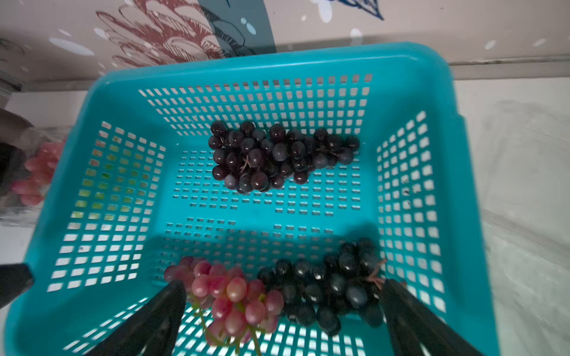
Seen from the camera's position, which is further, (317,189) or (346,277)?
(317,189)

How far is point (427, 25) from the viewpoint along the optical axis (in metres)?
0.243

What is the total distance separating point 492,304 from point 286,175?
0.173 m

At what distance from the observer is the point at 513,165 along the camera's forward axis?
215 millimetres

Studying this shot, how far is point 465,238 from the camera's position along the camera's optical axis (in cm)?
12.1

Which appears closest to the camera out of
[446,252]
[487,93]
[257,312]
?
[446,252]

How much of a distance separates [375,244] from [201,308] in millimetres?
183

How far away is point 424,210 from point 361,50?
129mm

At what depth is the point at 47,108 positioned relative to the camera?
1.295 ft

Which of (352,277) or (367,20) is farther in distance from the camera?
(367,20)

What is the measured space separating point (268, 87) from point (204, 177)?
0.153 metres

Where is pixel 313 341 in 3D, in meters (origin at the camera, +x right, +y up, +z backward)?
(0.027, -0.138, -0.177)

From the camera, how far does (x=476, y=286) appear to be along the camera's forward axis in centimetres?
11.4

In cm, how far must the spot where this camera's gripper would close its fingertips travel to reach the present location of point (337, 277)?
10.9

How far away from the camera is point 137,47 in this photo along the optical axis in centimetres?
33.4

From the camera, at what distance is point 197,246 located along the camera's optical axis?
26.0 centimetres

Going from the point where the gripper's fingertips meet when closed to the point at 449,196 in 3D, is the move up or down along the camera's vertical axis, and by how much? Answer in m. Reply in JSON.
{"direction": "up", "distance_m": 0.038}

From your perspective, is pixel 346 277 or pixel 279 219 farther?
pixel 279 219

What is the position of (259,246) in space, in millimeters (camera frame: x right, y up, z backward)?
(-28, -80, -244)

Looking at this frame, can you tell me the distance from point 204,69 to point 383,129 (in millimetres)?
192

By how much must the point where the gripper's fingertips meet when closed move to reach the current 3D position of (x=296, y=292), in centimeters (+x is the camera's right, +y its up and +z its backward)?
(1.2, -5.2, -9.4)

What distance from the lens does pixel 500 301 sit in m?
0.190

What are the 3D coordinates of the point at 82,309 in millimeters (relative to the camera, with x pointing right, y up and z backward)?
(-203, -126, -202)

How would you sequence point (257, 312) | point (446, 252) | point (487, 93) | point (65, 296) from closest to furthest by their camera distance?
point (446, 252) < point (257, 312) < point (65, 296) < point (487, 93)

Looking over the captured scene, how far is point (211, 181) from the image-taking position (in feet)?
0.915

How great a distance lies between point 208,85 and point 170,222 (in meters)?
0.180

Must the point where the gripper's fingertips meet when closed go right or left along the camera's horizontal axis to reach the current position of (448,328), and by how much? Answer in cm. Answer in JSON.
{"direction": "right", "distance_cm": 5.4}
